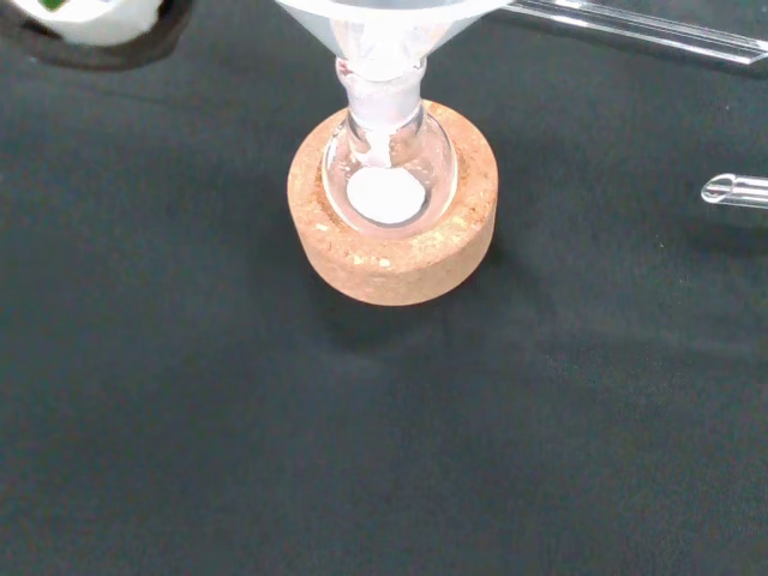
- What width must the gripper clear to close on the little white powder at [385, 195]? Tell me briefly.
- Looks like 0.028 m.
